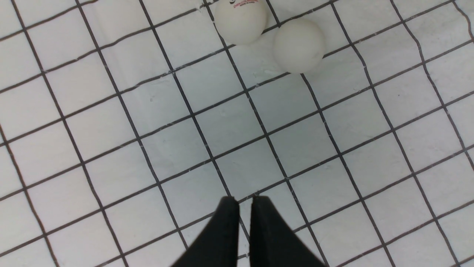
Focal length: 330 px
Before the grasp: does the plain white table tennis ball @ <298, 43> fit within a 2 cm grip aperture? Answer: no
